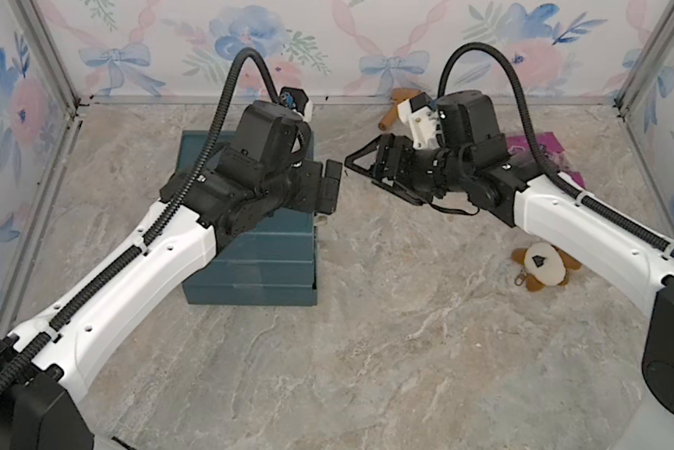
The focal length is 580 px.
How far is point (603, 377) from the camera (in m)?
0.878
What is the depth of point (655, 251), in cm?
51.7
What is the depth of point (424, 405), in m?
0.851
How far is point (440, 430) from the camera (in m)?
0.831
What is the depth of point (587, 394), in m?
0.862
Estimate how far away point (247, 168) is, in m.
0.594
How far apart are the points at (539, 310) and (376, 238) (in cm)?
28.9
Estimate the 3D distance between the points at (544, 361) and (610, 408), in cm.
10.4
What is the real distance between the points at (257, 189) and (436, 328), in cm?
47.7
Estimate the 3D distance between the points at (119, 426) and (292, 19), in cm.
75.0
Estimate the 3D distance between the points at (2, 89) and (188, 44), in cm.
34.4
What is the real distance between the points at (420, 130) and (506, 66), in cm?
17.2
